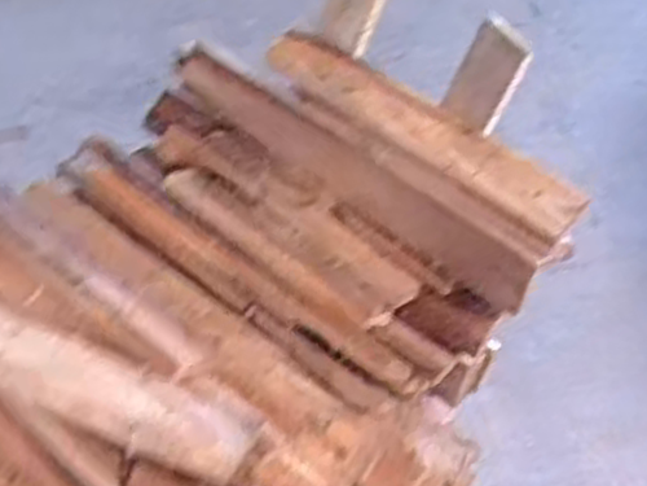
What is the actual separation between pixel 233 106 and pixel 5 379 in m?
0.428

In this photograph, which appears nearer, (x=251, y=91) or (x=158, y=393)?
(x=158, y=393)

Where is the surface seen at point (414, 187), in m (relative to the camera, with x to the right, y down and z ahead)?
(0.099, -0.060, 1.053)

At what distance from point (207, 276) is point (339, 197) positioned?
0.557 feet

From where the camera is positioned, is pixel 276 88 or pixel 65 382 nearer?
pixel 65 382

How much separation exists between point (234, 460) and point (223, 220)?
0.348 m

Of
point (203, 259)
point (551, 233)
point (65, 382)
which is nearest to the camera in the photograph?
point (65, 382)

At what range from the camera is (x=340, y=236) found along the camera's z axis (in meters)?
1.068

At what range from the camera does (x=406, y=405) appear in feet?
3.463

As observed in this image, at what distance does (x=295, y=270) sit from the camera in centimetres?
106.4

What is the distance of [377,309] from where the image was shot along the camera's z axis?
40.16 inches

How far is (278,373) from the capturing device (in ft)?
3.182

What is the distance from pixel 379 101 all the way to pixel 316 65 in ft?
0.292

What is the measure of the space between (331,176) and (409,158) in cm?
9.5

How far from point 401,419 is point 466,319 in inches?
5.12

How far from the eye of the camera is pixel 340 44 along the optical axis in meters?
1.148

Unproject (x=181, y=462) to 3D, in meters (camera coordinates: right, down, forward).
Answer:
(-0.119, 0.184, 0.832)

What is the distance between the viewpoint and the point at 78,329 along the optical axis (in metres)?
0.914

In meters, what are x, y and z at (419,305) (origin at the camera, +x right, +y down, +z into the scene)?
(0.104, 0.067, 1.050)

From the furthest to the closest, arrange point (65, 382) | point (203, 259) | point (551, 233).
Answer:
1. point (203, 259)
2. point (551, 233)
3. point (65, 382)

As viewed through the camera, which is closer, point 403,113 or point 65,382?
point 65,382

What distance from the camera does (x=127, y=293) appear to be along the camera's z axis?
95.0 centimetres

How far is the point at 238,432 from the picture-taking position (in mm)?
856
